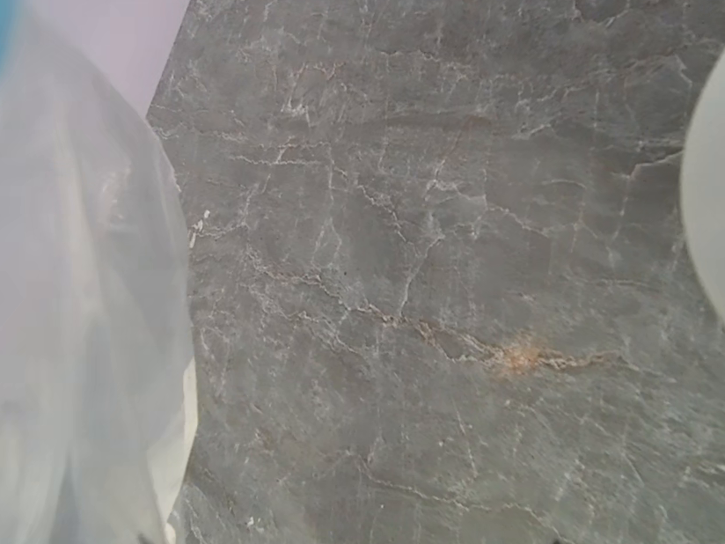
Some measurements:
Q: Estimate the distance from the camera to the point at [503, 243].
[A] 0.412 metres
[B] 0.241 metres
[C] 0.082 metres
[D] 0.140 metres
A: B
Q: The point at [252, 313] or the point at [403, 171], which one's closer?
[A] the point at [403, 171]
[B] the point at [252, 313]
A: A
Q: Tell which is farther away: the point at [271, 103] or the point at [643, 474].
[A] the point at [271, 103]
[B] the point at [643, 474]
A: A
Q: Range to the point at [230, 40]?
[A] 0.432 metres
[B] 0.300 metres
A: A
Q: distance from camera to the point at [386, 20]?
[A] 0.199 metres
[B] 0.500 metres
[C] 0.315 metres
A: C
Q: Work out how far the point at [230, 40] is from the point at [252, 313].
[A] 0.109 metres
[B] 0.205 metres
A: B
